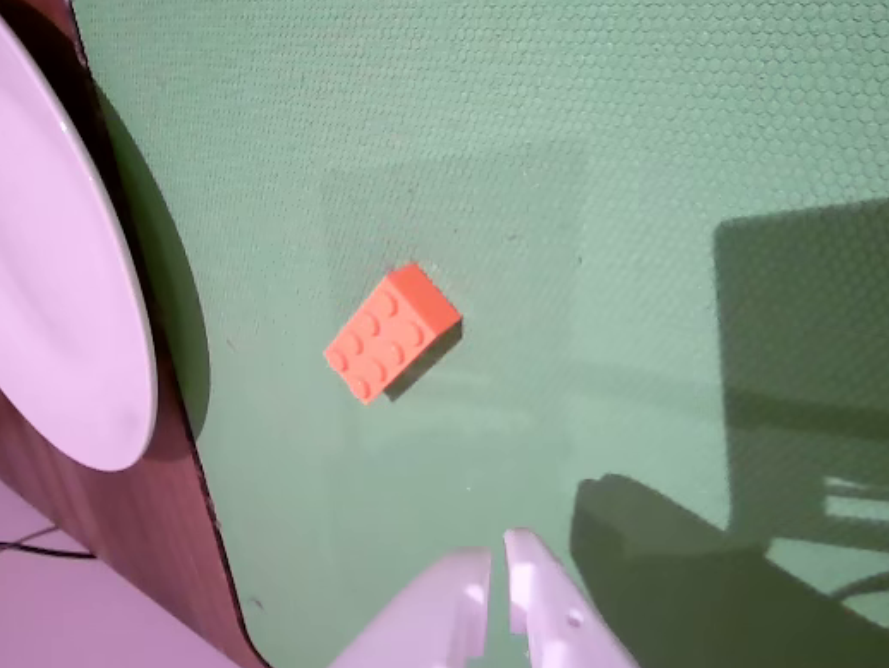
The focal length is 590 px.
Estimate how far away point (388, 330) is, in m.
0.137
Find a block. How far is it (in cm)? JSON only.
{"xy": [407, 315], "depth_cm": 13.2}
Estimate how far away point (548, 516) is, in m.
0.140
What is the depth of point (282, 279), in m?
0.168
